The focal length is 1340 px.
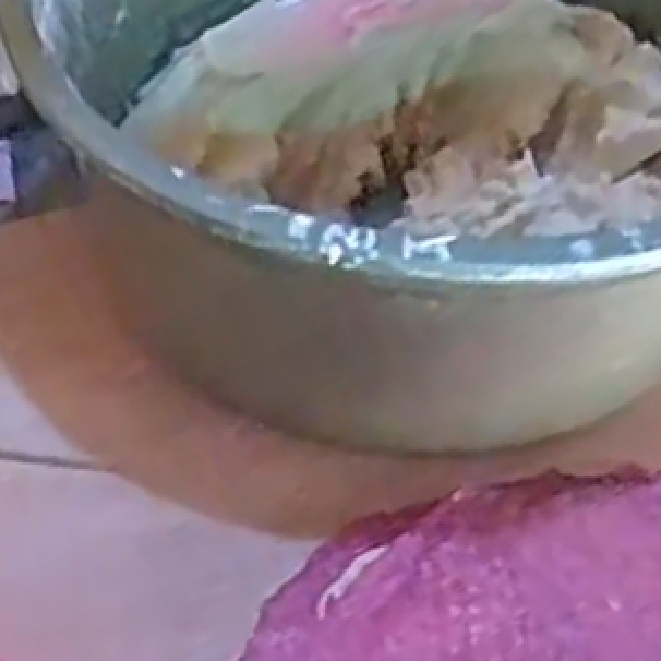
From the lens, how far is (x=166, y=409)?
2.206 ft

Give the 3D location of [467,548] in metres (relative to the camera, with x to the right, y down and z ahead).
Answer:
(0.060, 0.096, 0.609)

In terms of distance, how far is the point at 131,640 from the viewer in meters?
0.575

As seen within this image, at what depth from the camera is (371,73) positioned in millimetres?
767

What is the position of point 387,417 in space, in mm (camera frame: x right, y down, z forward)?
(27, 42, 660)

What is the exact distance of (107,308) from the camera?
71.4 cm

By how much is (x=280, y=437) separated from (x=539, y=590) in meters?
0.147

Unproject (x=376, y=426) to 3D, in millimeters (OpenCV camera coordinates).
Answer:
(22, 46, 661)

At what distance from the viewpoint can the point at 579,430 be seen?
673 mm

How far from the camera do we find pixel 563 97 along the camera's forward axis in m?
0.780

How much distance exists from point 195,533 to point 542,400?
7.01 inches

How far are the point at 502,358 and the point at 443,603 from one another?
0.406ft

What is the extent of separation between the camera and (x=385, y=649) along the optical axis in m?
0.573

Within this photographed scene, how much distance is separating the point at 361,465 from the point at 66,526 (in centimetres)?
14.5

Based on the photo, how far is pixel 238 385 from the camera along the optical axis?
67.0 centimetres

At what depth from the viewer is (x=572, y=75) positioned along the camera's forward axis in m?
0.781
